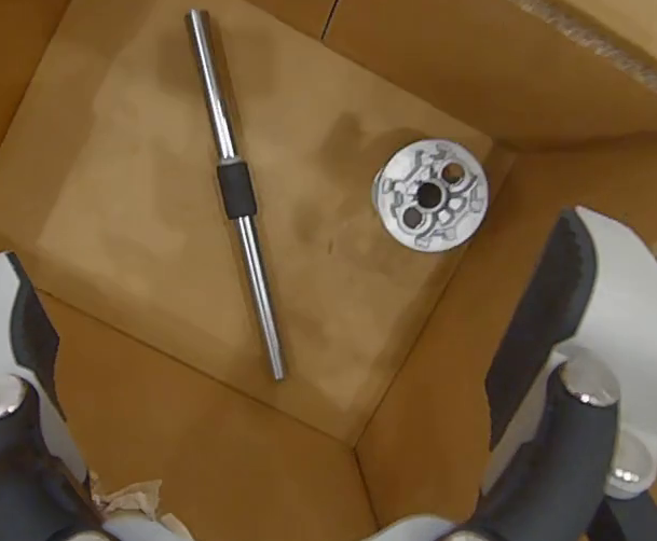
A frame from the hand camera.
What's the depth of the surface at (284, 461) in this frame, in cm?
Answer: roughly 29.2 centimeters
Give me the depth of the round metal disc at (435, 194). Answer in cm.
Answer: roughly 27.3 centimeters
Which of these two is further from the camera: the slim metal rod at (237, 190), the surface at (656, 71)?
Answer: the slim metal rod at (237, 190)
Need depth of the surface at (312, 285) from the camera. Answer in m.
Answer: roughly 0.327 meters
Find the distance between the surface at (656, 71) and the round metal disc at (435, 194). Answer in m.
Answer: roughly 0.122 meters
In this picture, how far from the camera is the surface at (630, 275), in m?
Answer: roughly 0.090 meters
